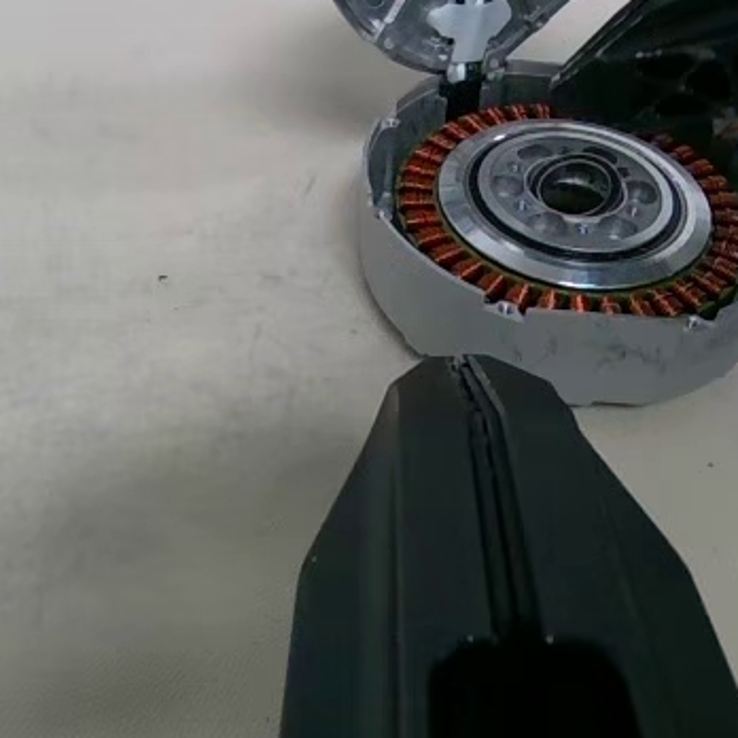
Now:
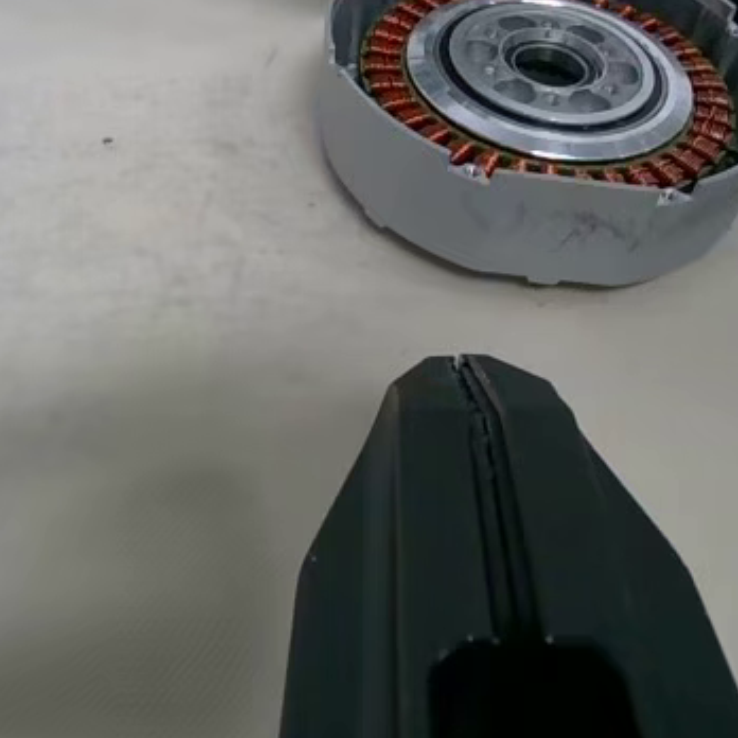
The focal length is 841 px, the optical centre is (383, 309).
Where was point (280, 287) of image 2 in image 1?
[329, 417]
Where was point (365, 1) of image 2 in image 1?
[398, 136]
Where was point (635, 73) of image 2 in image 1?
[654, 196]
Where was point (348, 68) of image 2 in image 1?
[385, 207]
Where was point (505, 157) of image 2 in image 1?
[536, 289]
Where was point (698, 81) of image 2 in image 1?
[715, 200]
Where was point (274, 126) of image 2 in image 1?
[316, 255]
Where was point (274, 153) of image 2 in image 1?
[317, 282]
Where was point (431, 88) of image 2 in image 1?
[463, 221]
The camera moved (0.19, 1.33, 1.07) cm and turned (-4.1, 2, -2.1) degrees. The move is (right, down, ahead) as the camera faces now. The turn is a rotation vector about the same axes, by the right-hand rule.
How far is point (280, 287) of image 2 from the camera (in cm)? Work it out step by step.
Same point in image 1: (329, 417)
Lens distortion: small
With the camera's turn undone = (329, 417) rotated by (4.1, -2, 2.1) degrees = (297, 354)
Disparity in y = 354 - 287 = 67 px
Pixels from centre = 354 - 309 = 45 px
Depth = (focal length · move down - pixels from centre · move ahead) / disparity = (841 · 1.33 - 45 · 1.07) / 67 = (1118.53 - 48.15) / 67 = 1070.38 / 67 = 16.0 cm
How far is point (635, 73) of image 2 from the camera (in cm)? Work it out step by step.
Same point in image 1: (654, 196)
Lens distortion: small
With the camera's turn undone = (654, 196) rotated by (4.1, -2, 2.1) degrees = (630, 145)
Disparity in y = 145 - 73 = 72 px
Pixels from centre = 145 - 309 = -164 px
Depth = (focal length · move down - pixels from centre · move ahead) / disparity = (841 · 1.33 - (-164) · 1.07) / 72 = (1118.53 - (-175.48)) / 72 = 1294.01 / 72 = 18.0 cm
